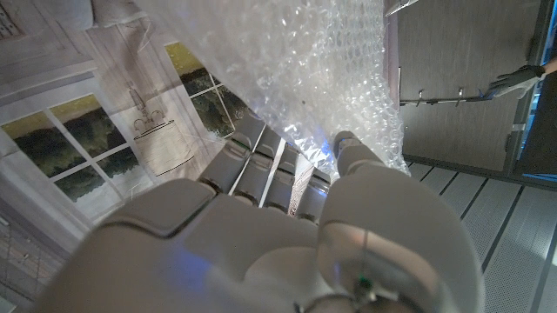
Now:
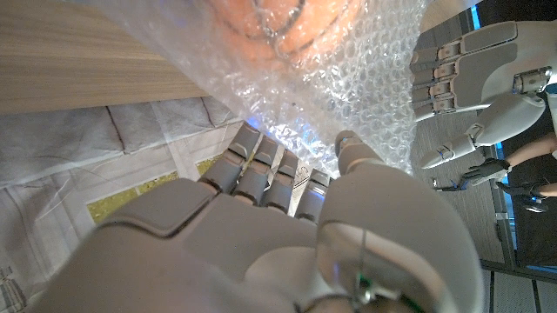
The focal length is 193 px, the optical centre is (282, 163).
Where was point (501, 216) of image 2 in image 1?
[517, 128]
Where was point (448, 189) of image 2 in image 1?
[473, 100]
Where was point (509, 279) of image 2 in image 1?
[500, 185]
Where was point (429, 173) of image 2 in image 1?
[457, 81]
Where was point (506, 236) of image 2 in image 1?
[514, 146]
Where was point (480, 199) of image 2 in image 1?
[503, 110]
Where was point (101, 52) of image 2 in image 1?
out of view
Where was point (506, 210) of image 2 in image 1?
[525, 121]
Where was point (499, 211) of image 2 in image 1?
[518, 122]
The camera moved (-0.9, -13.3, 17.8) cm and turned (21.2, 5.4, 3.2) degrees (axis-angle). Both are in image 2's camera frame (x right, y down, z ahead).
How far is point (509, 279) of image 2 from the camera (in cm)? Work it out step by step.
In image 1: (500, 185)
Lens distortion: small, but non-square pixels can throw off triangulation
Estimated depth ≈ 142.3 cm
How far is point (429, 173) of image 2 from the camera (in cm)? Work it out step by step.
In image 1: (457, 81)
Lens distortion: small, but non-square pixels can throw off triangulation
Estimated depth ≈ 171.4 cm
